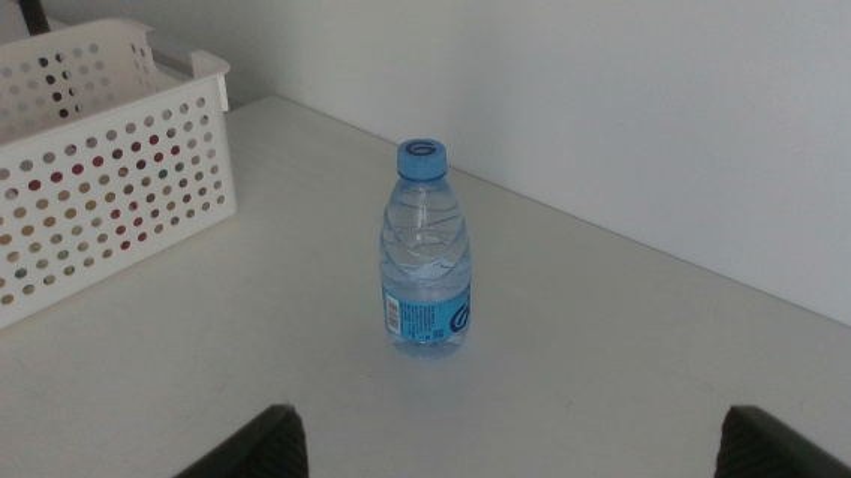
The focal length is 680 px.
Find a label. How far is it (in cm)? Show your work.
Pixel: (427, 322)
Edges: (386, 316), (469, 313)
Apparent size = sqrt((469 - 386)^2 + (316 - 313)^2) = 83 px
Actual size ≈ 6.0 cm
Depth = focal length * actual size / apparent size = 680 * 6.0 / 83 = 49.2 cm
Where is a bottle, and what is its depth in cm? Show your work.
Pixel: (424, 239)
Edges: (381, 248), (469, 248)
Apparent size = 469 - 381 = 88 px
Actual size ≈ 6.0 cm
Depth = focal length * actual size / apparent size = 680 * 6.0 / 88 = 46.4 cm
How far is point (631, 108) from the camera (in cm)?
56.4
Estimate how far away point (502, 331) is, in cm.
53.1
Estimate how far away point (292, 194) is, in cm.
68.0
